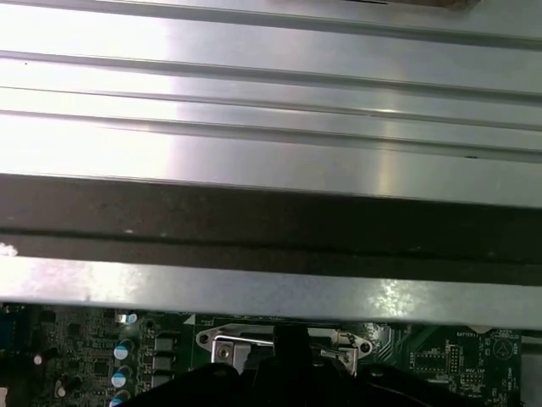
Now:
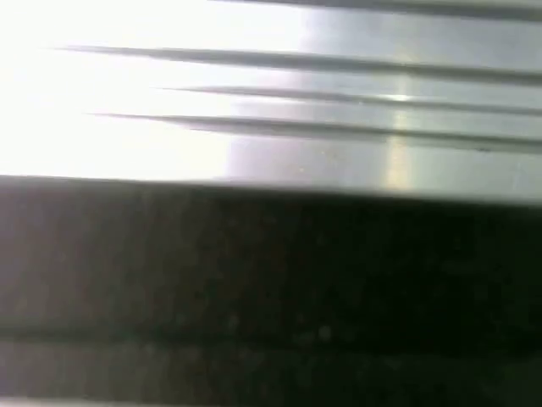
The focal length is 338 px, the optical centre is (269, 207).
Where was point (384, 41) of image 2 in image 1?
[381, 62]
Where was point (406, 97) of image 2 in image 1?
[400, 110]
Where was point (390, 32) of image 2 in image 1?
[387, 54]
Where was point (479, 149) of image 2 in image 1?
[466, 156]
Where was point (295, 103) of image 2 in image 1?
[304, 117]
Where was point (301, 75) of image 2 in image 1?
[309, 93]
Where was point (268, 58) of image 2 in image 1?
[279, 78]
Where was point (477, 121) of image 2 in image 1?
[463, 132]
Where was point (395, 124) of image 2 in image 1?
[390, 133]
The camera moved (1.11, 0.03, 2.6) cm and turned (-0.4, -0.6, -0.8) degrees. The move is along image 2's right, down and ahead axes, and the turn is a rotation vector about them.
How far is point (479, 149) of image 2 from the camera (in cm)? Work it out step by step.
In image 1: (466, 156)
Lens distortion: small
Corrected for the turn = (466, 156) rotated by (0.4, 0.6, 0.8) degrees = (472, 156)
Disparity in x = 472 - 479 = -7 px, too small to triangulate
Estimated depth ~ 19.4 cm
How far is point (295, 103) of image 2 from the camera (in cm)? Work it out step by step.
In image 1: (304, 117)
Lens distortion: small
Corrected for the turn = (304, 117) rotated by (0.4, 0.6, 0.8) degrees = (309, 115)
Disparity in x = 309 - 295 = 14 px
Pixels from centre = 309 - 269 = 40 px
Depth = (focal length * move right - pixels from centre * move ahead) / disparity = (338 * 1.11 - 40 * 2.6) / 14 = (375.18 - 104) / 14 = 271.18 / 14 = 19.4 cm
